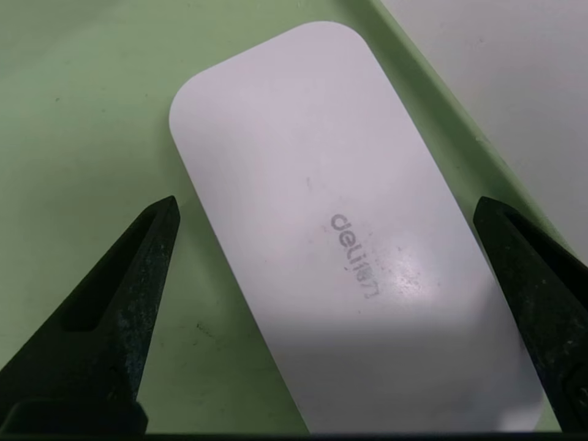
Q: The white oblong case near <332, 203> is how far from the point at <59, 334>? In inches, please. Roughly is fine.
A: 3 in.
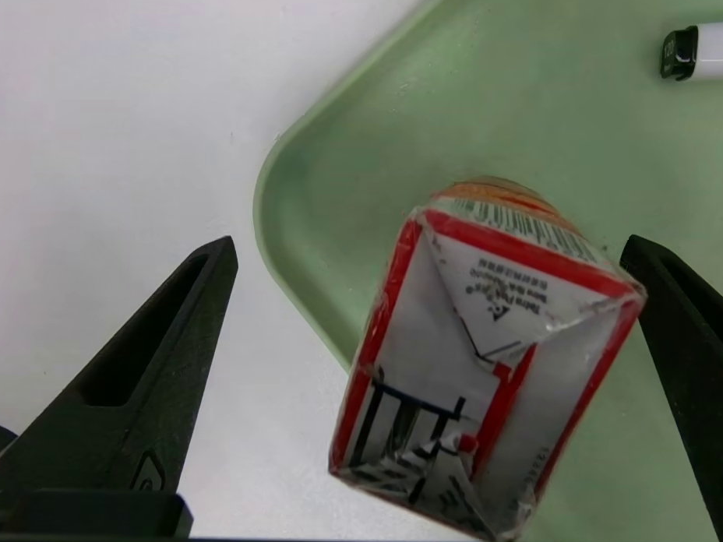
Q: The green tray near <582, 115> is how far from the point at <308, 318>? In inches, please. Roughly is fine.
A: 4 in.
